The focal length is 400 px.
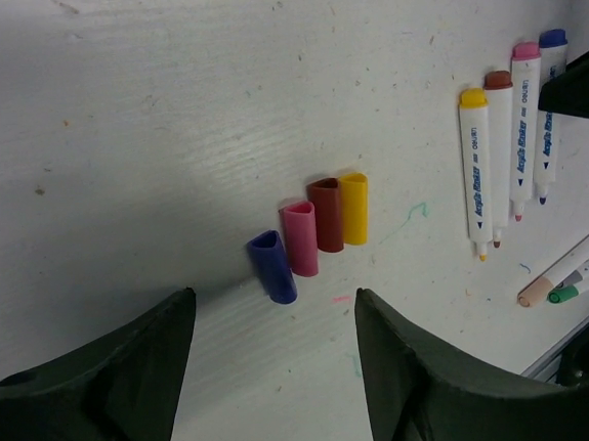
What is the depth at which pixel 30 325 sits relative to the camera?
124mm

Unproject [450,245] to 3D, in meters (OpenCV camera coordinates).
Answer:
(0.092, 0.015, 0.235)

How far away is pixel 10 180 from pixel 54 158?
0.49 inches

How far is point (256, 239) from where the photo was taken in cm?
15.8

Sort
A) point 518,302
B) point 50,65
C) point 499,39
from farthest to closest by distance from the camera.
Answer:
point 518,302 → point 499,39 → point 50,65

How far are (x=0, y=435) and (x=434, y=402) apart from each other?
0.065 metres

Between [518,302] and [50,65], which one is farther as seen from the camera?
[518,302]

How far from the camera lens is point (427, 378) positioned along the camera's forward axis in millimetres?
74

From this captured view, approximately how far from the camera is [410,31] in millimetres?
167

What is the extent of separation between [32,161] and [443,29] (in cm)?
16.8

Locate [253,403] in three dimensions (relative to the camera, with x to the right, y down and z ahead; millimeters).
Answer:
(-20, 88, 189)

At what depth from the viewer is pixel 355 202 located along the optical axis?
16.8 cm

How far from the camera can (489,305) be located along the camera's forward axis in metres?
0.288

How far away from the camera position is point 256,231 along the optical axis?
0.158 m

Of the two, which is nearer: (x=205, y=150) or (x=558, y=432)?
(x=558, y=432)

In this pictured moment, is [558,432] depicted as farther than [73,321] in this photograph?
No

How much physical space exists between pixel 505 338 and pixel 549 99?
200 millimetres

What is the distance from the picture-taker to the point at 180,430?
17.0 cm

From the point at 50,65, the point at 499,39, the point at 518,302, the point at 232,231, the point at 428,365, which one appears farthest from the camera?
the point at 518,302

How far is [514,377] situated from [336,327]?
13.2 centimetres

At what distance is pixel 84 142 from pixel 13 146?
0.67 inches

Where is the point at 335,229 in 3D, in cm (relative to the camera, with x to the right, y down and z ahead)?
(1.7, 0.4, 16.8)

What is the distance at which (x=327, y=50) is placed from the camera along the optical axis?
0.149 meters
